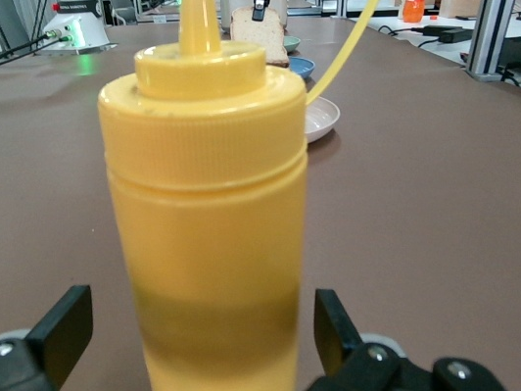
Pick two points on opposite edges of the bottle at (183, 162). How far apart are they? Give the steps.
True size: about 6.0 cm
Endpoints: (106, 162), (307, 162)
Size in pixels = 307 - 106 = 201 px
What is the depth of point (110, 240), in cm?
31.3
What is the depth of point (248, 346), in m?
0.128
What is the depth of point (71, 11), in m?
1.151
